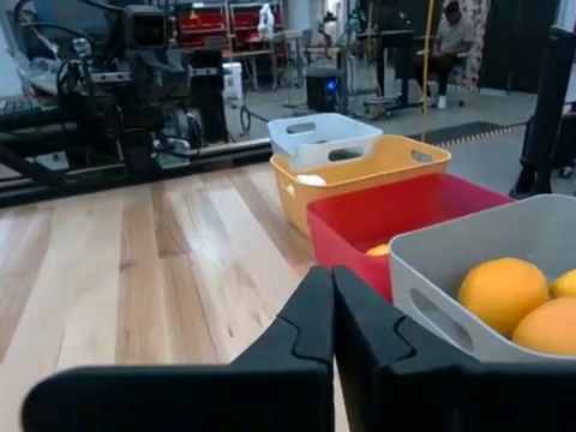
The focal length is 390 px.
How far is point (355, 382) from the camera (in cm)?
7.7
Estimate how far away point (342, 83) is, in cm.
485.9
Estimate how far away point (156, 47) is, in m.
0.525
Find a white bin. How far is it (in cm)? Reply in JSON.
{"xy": [305, 131], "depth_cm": 74.0}
